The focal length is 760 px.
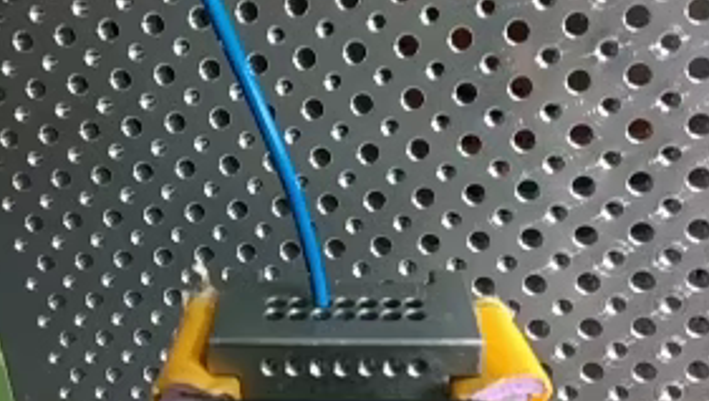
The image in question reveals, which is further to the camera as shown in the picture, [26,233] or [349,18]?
[26,233]

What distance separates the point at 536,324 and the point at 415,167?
0.085 m

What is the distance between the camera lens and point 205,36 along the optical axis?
0.301m

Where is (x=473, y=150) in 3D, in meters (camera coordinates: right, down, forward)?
(0.046, -0.020, 0.299)

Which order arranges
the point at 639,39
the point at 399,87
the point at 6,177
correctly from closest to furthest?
the point at 639,39
the point at 399,87
the point at 6,177

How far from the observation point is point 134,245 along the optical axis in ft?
1.117

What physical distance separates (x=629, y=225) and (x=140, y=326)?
22.1cm

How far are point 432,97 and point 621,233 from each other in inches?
3.53

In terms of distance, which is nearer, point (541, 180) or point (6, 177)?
point (541, 180)

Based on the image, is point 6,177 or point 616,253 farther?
point 6,177

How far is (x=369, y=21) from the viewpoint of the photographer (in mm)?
287

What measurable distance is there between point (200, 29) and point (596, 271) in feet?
0.603

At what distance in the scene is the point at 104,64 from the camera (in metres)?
0.314

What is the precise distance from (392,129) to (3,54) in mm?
169

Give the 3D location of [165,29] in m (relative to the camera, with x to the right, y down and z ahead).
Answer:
(-0.076, -0.069, 0.303)

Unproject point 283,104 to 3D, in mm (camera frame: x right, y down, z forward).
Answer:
(-28, -39, 305)

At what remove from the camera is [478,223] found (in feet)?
1.003

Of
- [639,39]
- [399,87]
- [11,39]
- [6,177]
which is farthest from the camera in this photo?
[6,177]

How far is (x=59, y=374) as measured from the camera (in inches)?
14.76

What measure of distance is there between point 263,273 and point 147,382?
0.089 metres

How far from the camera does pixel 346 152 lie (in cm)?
30.6

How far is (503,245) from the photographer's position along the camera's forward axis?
1.007ft

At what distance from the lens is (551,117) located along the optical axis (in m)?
0.288
